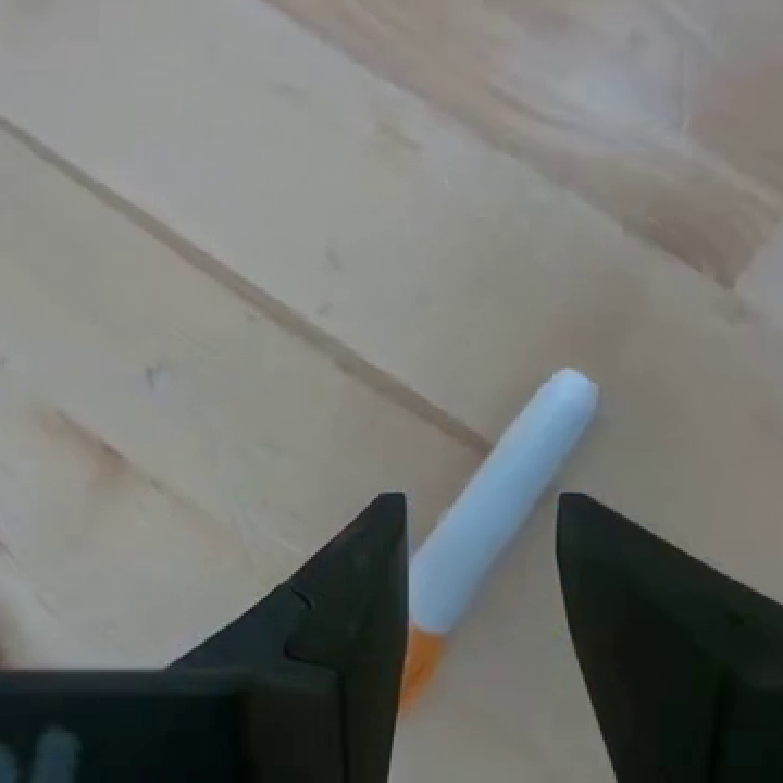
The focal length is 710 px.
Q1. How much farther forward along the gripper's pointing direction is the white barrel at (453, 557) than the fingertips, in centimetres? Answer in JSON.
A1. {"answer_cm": 0.7}

